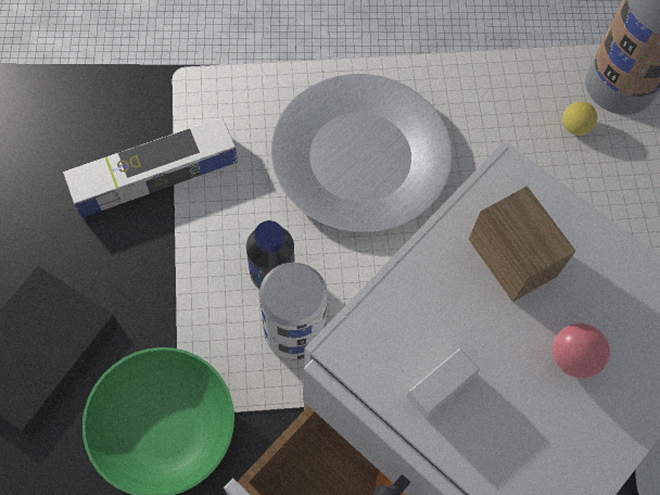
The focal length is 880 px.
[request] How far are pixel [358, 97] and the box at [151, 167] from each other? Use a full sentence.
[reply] Measured in 3D, the distance from pixel [358, 97] to the box at [151, 167] is 26.5 cm.
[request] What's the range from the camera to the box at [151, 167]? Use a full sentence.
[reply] The depth of the box at [151, 167] is 99.8 cm.
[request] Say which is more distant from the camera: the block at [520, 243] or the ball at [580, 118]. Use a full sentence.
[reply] Given the block at [520, 243] and the ball at [580, 118], the farther one from the lens is the ball.
